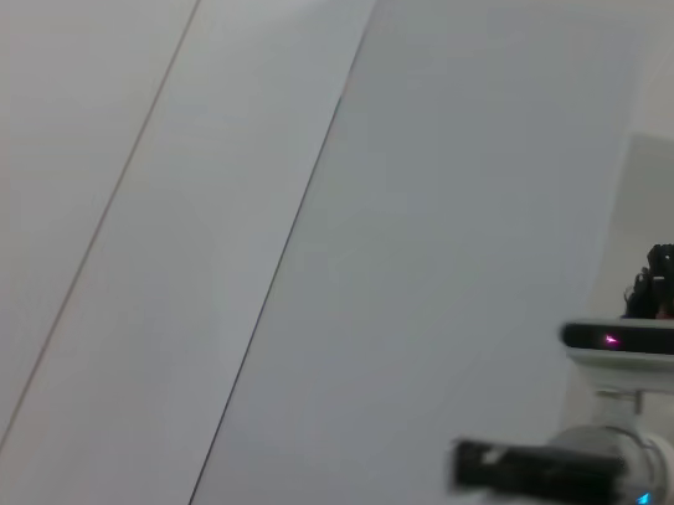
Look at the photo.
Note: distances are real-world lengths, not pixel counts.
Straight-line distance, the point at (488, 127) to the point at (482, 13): 19 cm.
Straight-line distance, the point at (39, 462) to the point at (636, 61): 90 cm.
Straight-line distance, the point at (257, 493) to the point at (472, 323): 34 cm.
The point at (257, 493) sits 93 cm from the camera.
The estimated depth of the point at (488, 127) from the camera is 106 cm.
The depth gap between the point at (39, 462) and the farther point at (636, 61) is 44 cm.
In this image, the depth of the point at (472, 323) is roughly 96 cm.
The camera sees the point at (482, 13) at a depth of 112 cm.
